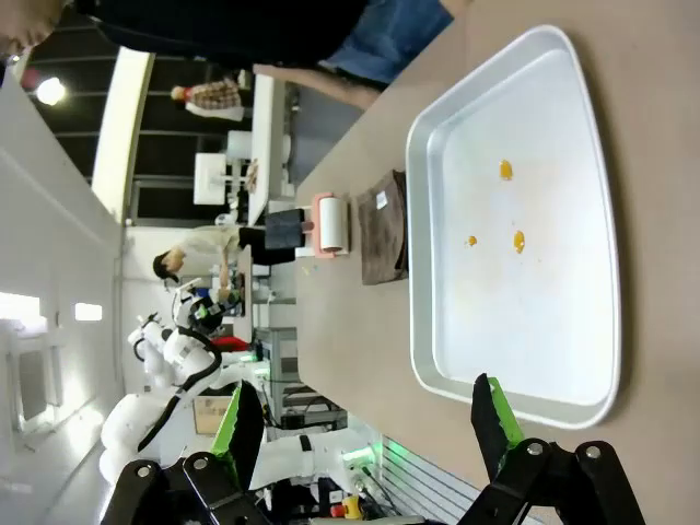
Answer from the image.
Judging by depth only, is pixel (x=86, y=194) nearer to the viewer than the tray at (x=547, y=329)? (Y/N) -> N
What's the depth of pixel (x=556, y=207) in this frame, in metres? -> 0.325 metres
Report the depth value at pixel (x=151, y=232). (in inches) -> 209.2 inches
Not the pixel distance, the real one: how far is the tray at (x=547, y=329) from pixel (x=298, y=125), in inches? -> 174.0 inches
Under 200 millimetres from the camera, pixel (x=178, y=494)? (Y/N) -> Y
